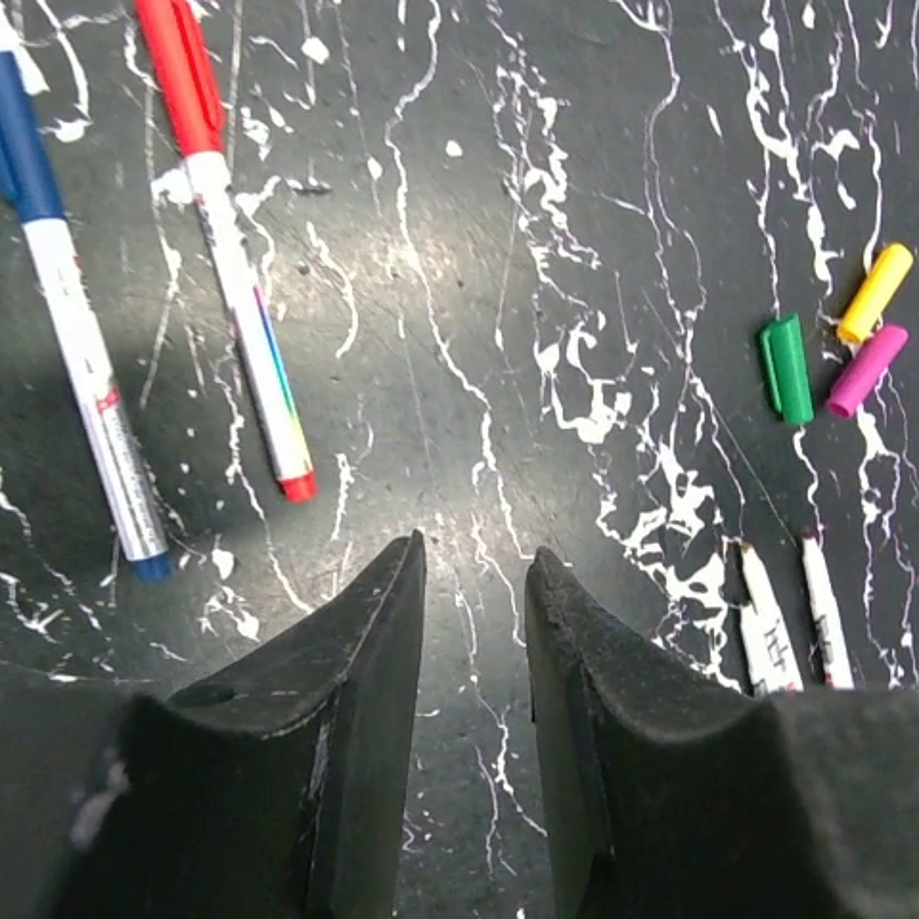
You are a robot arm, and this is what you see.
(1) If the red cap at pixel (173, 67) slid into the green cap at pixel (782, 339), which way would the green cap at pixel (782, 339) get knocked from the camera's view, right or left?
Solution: right
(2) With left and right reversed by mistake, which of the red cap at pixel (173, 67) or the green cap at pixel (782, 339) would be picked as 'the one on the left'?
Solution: the green cap
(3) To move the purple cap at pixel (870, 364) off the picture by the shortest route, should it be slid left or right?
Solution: right
